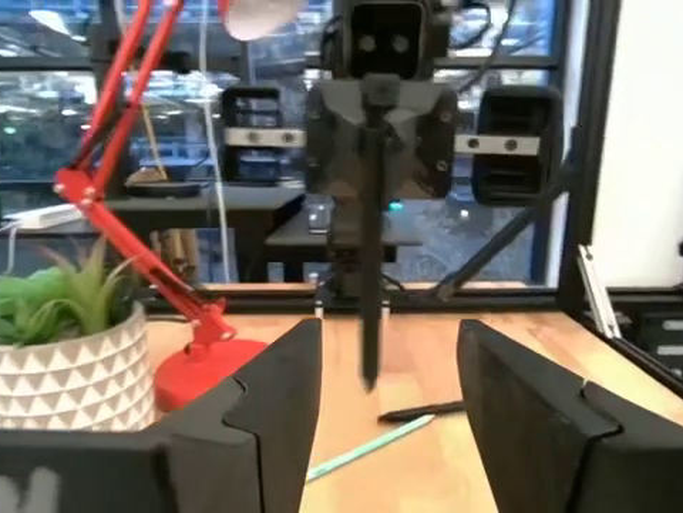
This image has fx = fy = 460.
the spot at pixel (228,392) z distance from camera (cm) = 6.9
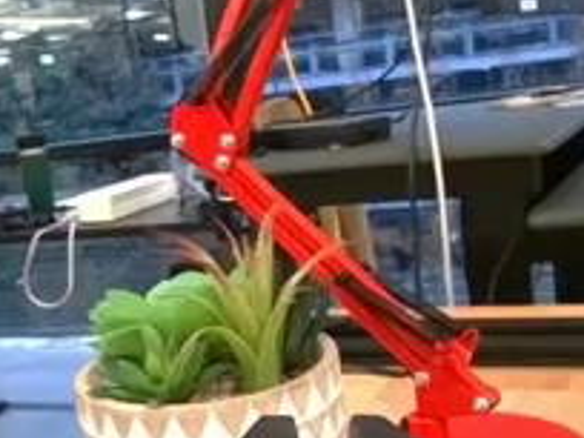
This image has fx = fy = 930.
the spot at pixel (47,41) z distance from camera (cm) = 366.7
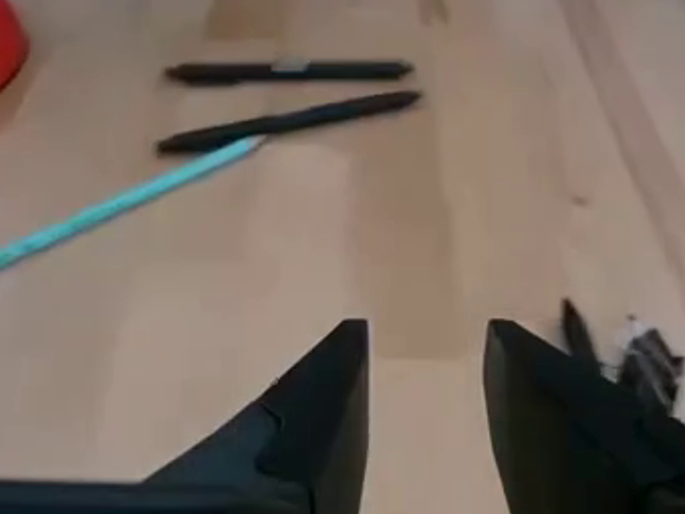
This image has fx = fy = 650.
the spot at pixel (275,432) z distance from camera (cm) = 6.7
